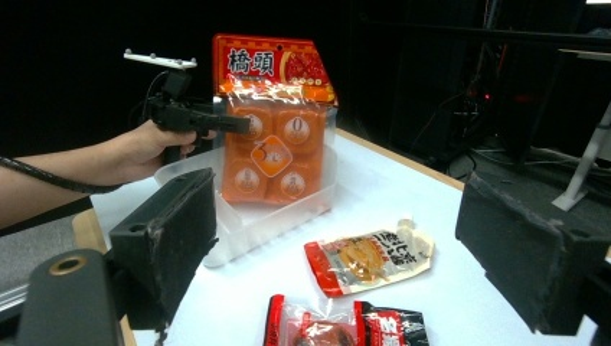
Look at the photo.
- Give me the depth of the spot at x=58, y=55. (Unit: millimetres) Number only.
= 969
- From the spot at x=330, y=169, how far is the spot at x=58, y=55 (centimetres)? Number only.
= 101.2
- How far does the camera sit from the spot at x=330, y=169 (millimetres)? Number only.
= 475
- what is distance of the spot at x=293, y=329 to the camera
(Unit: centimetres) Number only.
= 29.8
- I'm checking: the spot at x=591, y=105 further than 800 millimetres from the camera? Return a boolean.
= True
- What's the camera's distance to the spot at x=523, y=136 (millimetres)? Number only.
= 1545
